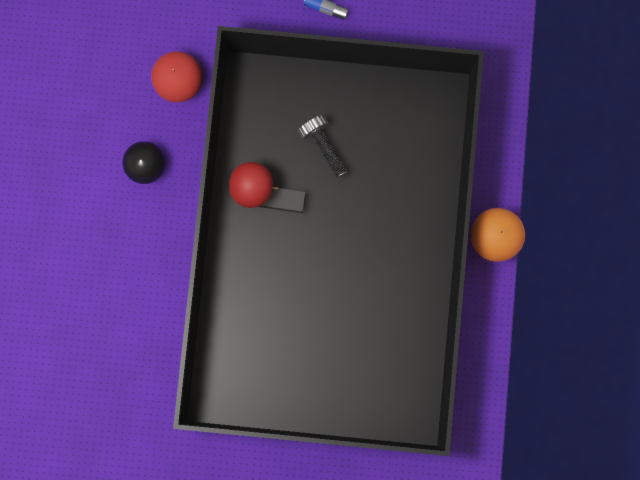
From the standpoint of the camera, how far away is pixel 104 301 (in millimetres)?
1840

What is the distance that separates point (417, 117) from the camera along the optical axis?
1.868 m

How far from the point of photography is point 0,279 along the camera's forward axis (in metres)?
1.844

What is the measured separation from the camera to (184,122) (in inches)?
73.65

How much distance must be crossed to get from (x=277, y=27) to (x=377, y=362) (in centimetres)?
55.7

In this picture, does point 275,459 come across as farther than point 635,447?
No

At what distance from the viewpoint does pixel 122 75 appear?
73.97 inches

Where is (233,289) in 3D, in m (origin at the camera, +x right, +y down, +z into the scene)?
(-0.135, 0.077, 1.839)

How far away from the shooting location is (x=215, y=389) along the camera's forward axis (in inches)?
71.75

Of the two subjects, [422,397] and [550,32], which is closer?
[422,397]

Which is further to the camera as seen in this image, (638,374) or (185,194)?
(638,374)

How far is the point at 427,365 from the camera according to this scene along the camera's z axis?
71.90 inches

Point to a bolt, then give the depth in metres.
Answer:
[323,143], 1.834 metres

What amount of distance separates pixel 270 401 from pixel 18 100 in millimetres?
623

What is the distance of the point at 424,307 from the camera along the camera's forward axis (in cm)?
183.6

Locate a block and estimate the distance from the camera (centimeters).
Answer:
[286, 200], 183.3 centimeters

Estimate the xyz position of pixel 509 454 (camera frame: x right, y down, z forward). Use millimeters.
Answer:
(431, 488, 2679)

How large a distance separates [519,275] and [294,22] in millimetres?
1065

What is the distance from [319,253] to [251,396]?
246 millimetres
